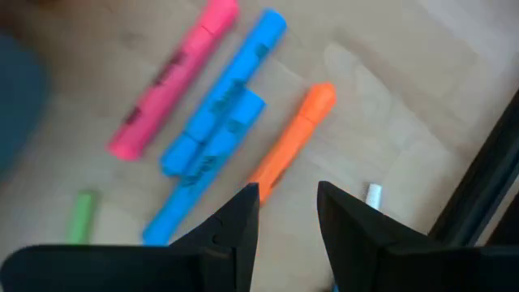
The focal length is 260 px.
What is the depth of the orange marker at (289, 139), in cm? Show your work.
True size ≈ 1.8 cm
Opposite edges: (281, 134), (302, 149)
Size in the image = √((302 − 281)² + (149 − 134)²) = 26 px
Distance = focal length × true size ÷ size in the image = 260 × 1.8 ÷ 26 = 18.0 cm
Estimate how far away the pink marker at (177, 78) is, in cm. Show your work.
True size ≈ 1.7 cm
Opposite edges: (164, 70), (188, 86)
Size in the image = √((188 − 164)² + (86 − 70)²) = 29 px
Distance = focal length × true size ÷ size in the image = 260 × 1.7 ÷ 29 = 15.2 cm
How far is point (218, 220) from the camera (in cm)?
7.1
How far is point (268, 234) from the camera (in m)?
0.20
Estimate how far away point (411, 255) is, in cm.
4.9
